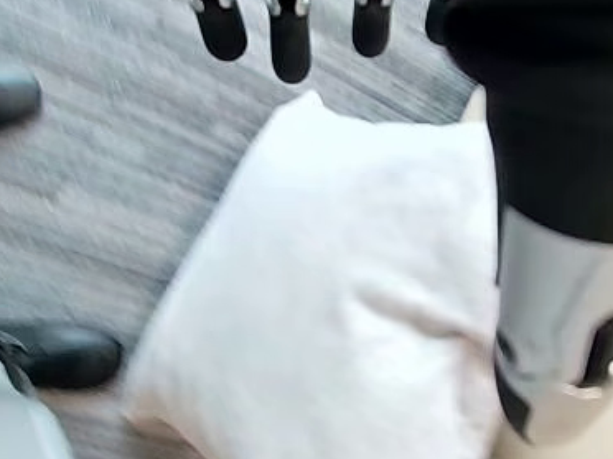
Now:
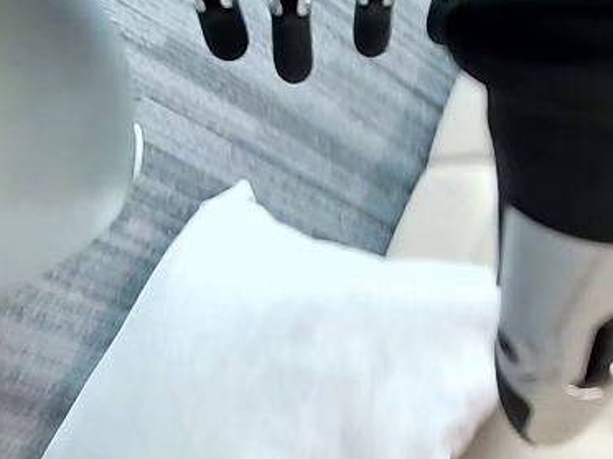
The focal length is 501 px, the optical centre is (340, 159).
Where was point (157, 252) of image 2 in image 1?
[238, 152]
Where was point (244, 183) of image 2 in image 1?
[312, 92]
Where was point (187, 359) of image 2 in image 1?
[287, 215]
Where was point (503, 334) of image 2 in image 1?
on the gripper
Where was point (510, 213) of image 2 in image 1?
on the gripper
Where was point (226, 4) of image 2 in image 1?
on the gripper
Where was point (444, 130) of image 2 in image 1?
hidden
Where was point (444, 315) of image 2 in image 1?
hidden
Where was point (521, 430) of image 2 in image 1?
on the gripper
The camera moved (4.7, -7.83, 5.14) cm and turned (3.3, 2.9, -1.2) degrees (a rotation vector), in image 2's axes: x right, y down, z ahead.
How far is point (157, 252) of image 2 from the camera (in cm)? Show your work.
In image 1: (238, 152)
Lens distortion: small
Without the rotation = (238, 152) rotated by (-3.3, -2.9, 1.2) degrees = (211, 179)
Shift in y = 179 - 252 = -73 px
Pixels from centre = 179 - 159 = 20 px
Depth = (focal length · move down - pixels from centre · move ahead) / shift = (501 · (-7.83) - 20 · 5.14) / (-73) = (-3922.83 - 102.8) / (-73) = -4025.63 / (-73) = 55.1 cm
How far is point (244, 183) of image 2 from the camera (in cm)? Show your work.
In image 1: (312, 92)
Lens distortion: small
Without the rotation = (312, 92) rotated by (-3.3, -2.9, 1.2) degrees = (288, 120)
Shift in y = 120 - 183 = -63 px
Pixels from centre = 120 - 159 = -39 px
Depth = (focal length · move down - pixels from centre · move ahead) / shift = (501 · (-7.83) - (-39) · 5.14) / (-63) = (-3922.83 - (-200.46)) / (-63) = -3722.37 / (-63) = 59.1 cm
